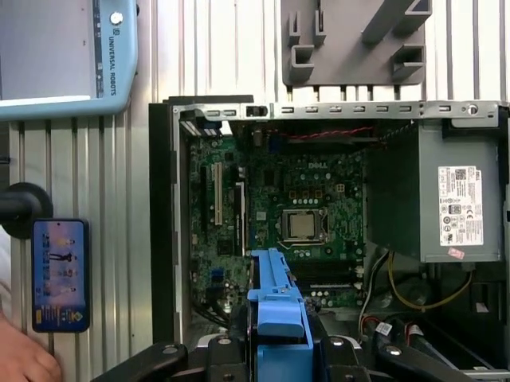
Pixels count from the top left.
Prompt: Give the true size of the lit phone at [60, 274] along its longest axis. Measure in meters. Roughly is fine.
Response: 0.16 meters.

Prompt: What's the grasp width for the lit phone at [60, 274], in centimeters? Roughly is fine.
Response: 8 centimeters.

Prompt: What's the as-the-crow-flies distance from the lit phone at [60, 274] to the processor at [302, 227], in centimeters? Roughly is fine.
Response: 35 centimeters.

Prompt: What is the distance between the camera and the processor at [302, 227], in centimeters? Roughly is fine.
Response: 44 centimeters.

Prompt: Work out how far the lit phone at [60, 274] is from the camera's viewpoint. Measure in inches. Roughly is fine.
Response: 18 inches.

